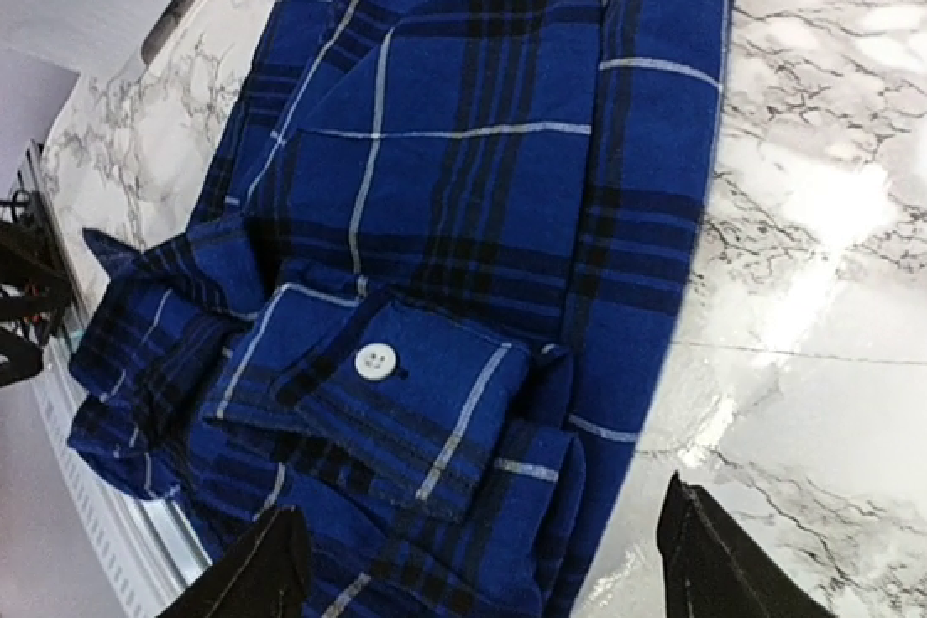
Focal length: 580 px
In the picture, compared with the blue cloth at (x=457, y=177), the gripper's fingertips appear lower.
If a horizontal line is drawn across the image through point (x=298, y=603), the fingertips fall above it.
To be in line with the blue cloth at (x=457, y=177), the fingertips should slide 0.3 cm to the left.
